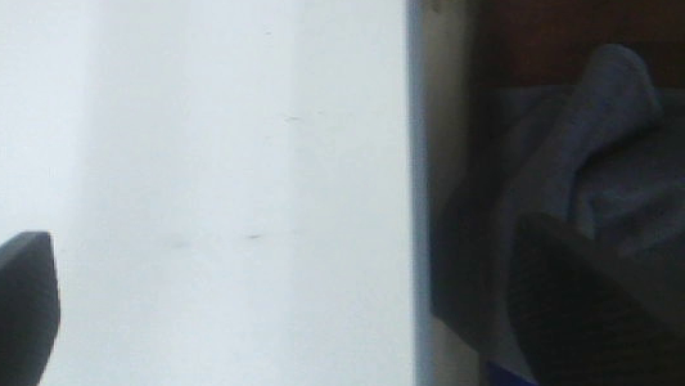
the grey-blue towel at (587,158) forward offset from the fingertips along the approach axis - 9.6 inches.
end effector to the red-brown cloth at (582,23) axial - 12.0 inches.
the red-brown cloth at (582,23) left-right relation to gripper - Right.
